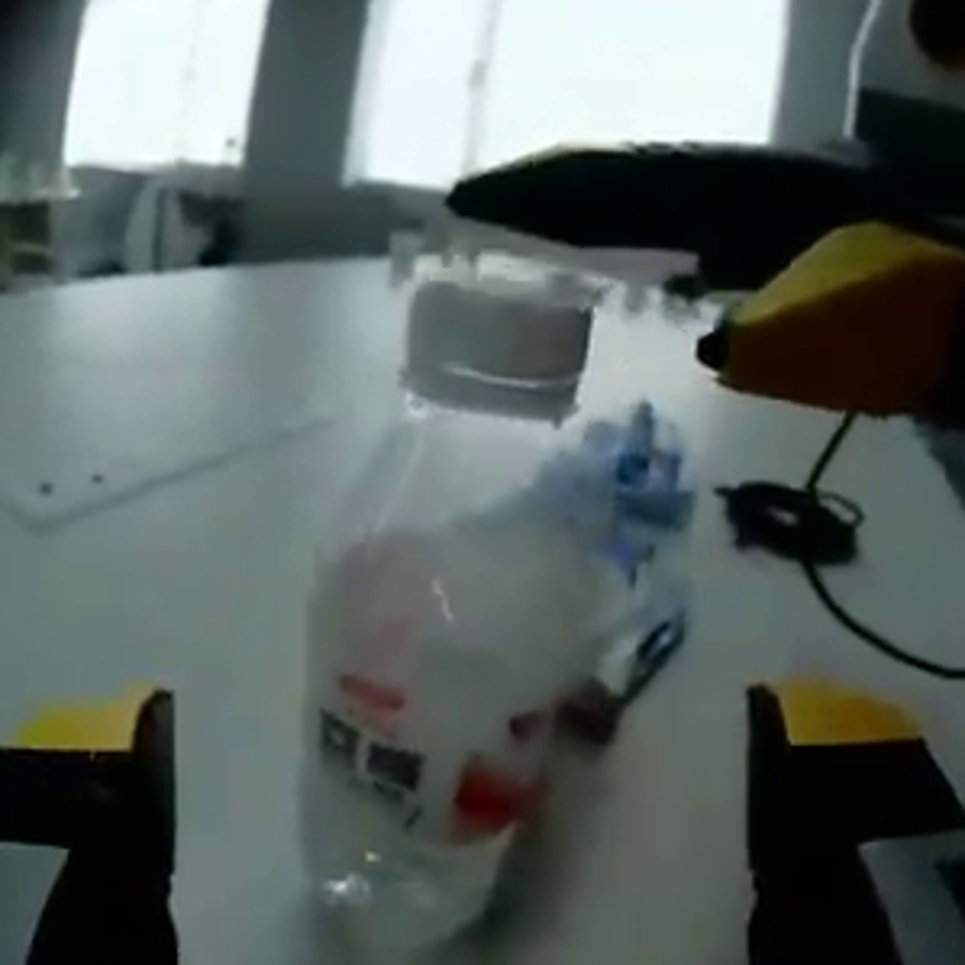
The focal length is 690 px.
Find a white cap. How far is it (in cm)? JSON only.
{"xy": [495, 343], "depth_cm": 10.8}
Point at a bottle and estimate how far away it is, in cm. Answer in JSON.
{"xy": [453, 608], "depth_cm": 11.7}
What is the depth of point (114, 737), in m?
0.084
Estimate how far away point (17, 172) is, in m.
2.883
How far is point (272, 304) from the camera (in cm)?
93.1
